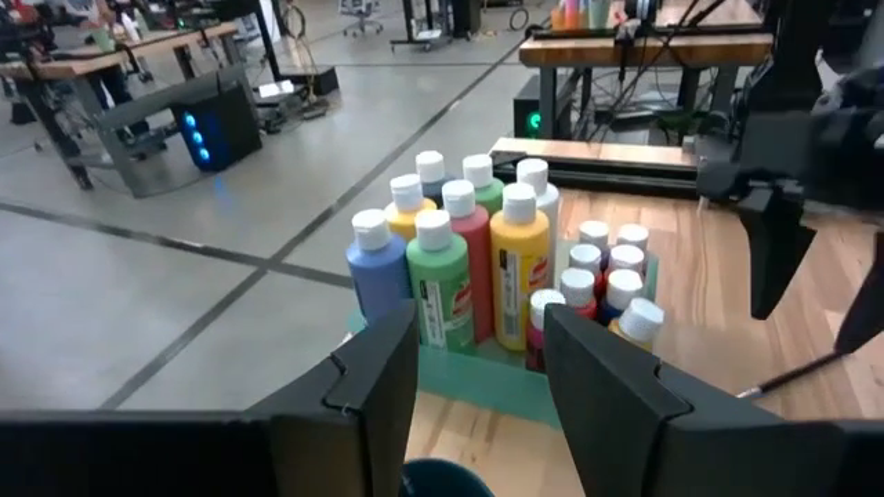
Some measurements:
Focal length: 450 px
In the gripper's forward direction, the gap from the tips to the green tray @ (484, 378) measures 208 millimetres.
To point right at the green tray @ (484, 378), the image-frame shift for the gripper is down.
